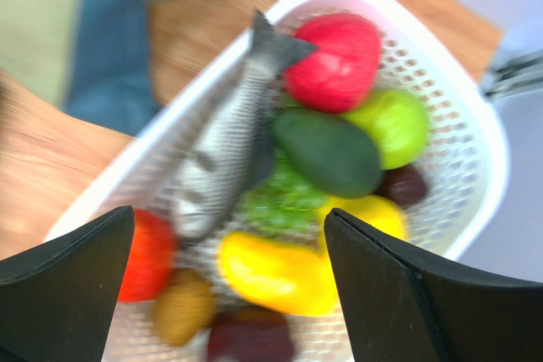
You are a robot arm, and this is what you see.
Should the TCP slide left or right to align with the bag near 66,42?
left
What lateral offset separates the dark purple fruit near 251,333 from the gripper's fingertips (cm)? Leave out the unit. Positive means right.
2
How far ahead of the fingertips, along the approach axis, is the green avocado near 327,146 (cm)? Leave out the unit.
9
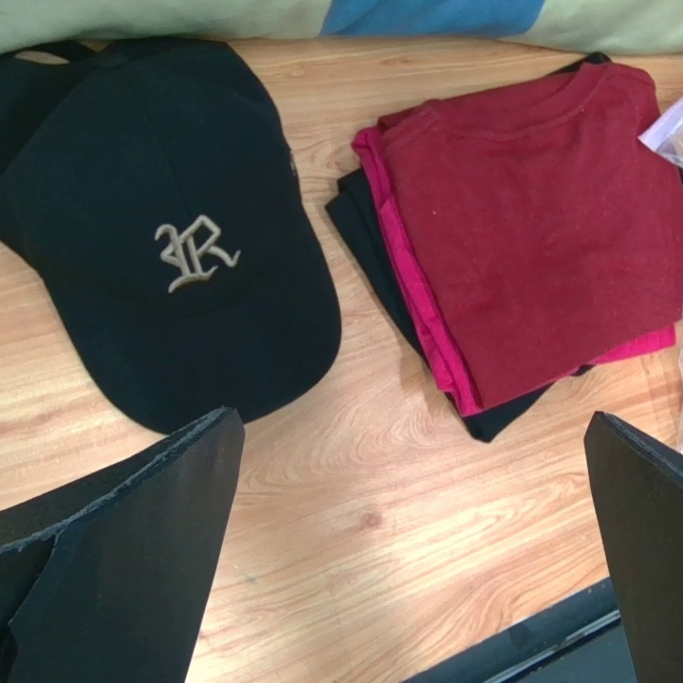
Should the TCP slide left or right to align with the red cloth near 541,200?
right
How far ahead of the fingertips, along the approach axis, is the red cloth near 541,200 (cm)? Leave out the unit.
30
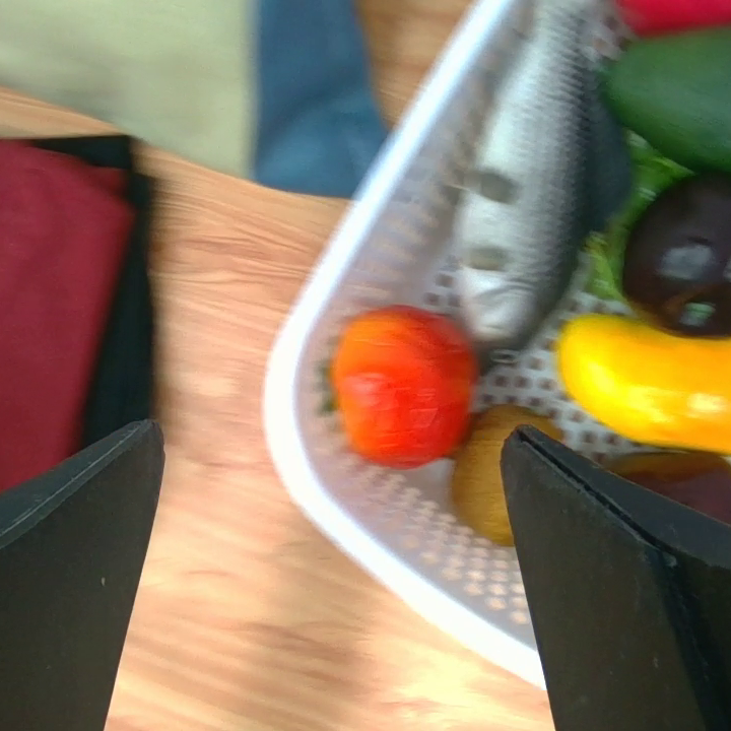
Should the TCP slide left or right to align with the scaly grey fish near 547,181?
right
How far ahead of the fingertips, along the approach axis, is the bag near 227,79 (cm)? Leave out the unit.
21
